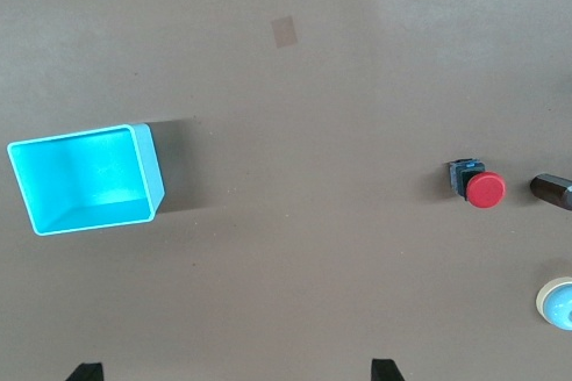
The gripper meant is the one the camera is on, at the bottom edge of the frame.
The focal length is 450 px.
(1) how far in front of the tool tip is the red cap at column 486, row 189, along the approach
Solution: That'd be 30.1 cm.
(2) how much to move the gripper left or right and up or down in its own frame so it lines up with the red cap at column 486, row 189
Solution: You'd move 23.3 cm right and 4.8 cm up.
